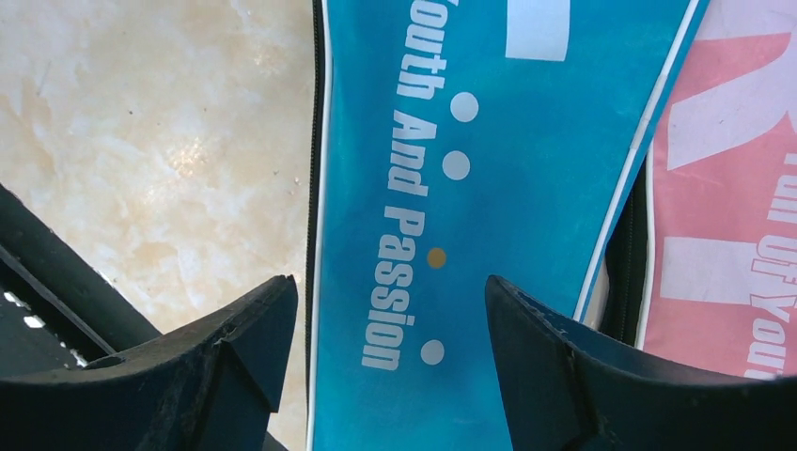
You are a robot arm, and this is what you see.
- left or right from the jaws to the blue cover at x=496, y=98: Right
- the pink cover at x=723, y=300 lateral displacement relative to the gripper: 14.8 cm to the right
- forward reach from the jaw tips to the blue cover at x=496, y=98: 7.0 cm
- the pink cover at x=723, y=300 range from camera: 17.9 cm
